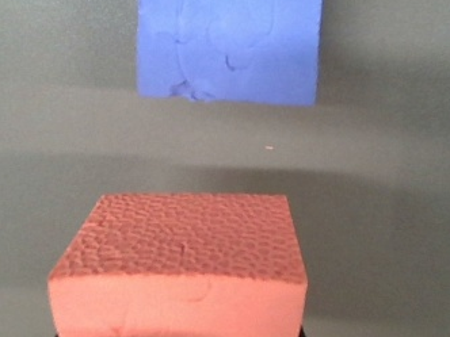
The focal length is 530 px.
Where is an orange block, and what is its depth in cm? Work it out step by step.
Location: (178, 290)
Edges: (57, 330), (298, 330)
Size in the image = 298 - 57 = 241 px
Physical size ~ 5.7 cm
Distance = focal length * physical size / size in the image = 530 * 5.7 / 241 = 12.5 cm
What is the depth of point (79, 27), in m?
0.236
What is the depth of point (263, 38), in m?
0.176
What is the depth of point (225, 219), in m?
0.152
